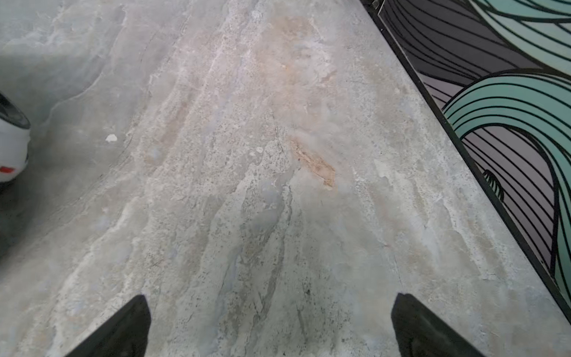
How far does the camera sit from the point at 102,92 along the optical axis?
21.4 centimetres

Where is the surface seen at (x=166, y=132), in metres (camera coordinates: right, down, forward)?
(-0.104, -0.038, 0.208)

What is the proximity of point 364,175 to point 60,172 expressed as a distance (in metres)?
0.243

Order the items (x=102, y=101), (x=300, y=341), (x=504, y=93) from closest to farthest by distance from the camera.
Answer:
1. (x=300, y=341)
2. (x=102, y=101)
3. (x=504, y=93)

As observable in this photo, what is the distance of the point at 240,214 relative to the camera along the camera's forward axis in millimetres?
189

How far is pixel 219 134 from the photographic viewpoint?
21.6 centimetres

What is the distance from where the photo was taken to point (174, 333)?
150mm

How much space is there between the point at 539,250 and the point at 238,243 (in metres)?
0.307

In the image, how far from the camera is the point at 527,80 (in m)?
0.257

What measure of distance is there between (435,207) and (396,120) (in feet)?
0.290

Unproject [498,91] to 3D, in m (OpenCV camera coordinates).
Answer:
(0.232, -0.090, 0.282)

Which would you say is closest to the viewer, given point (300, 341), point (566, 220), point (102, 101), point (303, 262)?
point (300, 341)

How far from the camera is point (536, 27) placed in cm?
24.4

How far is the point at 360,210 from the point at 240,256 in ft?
0.332

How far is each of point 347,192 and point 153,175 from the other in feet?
0.518

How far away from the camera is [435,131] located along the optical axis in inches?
10.28

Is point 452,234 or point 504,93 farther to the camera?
point 504,93

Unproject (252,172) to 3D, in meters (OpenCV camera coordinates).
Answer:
(-0.028, -0.005, 0.205)

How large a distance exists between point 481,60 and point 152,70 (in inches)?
14.22

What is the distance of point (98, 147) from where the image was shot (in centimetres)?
19.1

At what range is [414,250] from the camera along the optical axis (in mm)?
201

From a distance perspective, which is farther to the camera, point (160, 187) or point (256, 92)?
point (256, 92)
